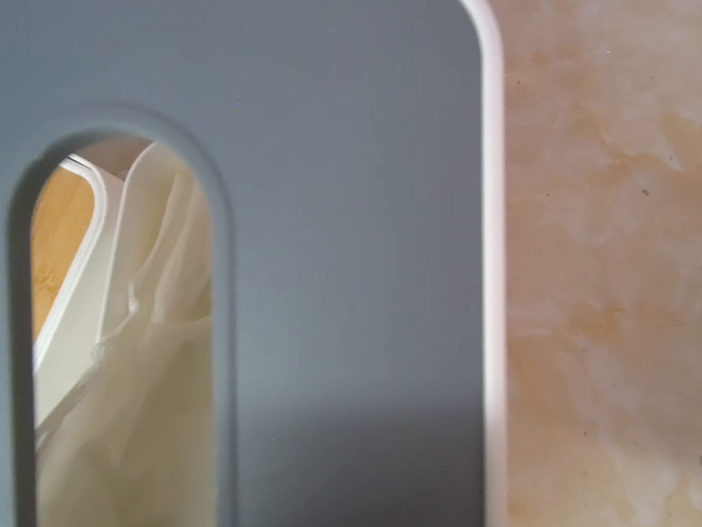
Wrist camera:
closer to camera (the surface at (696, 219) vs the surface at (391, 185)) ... the surface at (391, 185)
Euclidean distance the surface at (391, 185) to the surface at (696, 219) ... 154 millimeters
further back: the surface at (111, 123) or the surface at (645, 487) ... the surface at (645, 487)
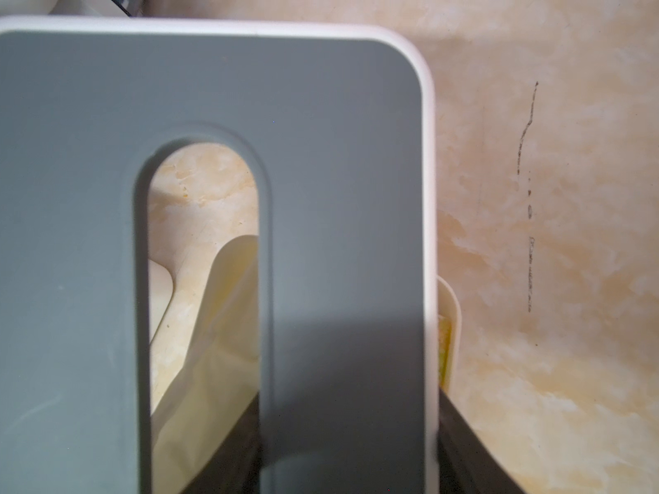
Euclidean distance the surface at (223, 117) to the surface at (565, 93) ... 224 millimeters
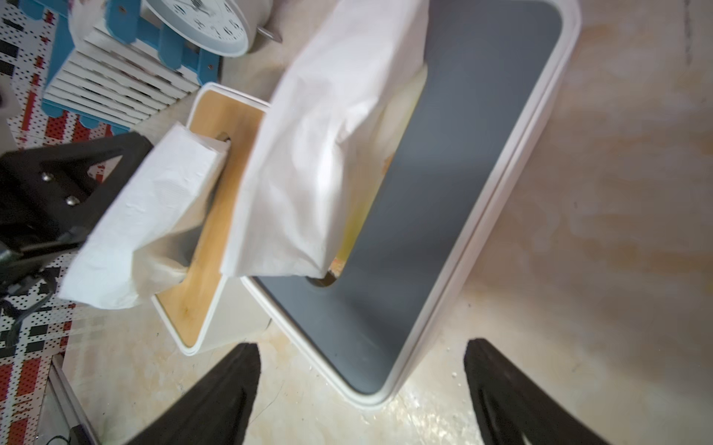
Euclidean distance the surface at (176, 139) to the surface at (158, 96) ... 296 millimeters
